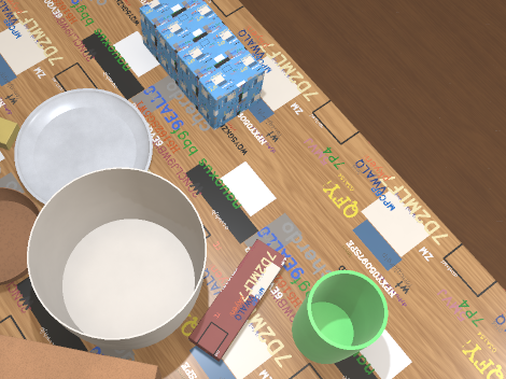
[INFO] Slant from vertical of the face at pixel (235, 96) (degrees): 1°
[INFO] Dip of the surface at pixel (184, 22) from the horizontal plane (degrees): 0°
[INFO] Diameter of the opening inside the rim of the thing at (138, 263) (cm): 20.2 cm
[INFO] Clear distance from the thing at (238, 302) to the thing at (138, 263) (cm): 1.7 cm
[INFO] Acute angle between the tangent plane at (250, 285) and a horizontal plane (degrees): 0°
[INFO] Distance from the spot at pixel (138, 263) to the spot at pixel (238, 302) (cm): 14.8 cm
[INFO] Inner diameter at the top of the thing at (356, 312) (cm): 8.2 cm
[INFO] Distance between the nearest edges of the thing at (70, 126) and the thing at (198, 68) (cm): 7.7 cm
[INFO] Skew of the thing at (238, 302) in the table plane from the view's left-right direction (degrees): 57°
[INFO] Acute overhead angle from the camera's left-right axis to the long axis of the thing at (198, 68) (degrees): 52°
